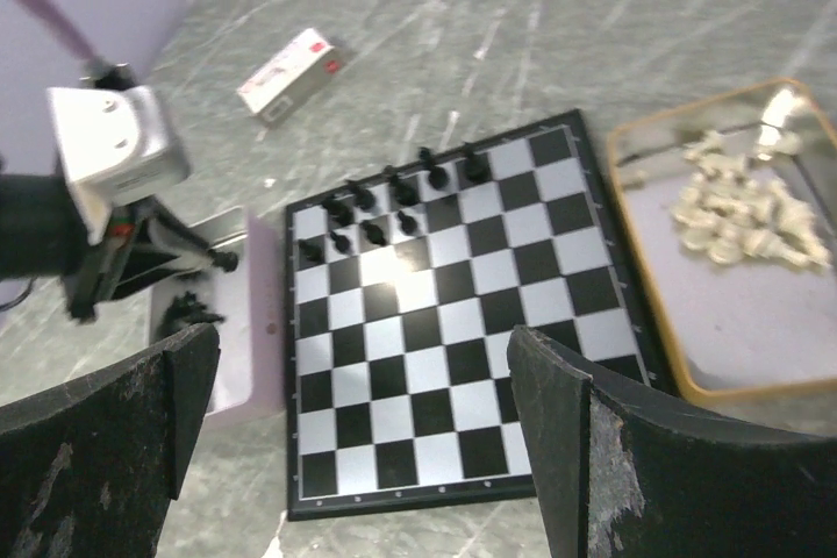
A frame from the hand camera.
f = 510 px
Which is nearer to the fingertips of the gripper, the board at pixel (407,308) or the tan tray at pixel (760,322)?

board

